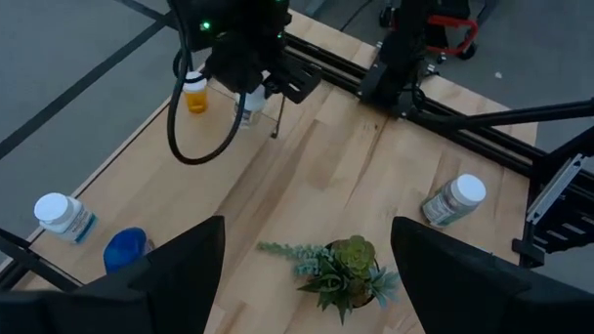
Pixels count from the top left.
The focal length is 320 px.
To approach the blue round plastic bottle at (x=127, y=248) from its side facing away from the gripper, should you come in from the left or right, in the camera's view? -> left
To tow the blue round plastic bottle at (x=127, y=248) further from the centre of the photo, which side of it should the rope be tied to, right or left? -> left
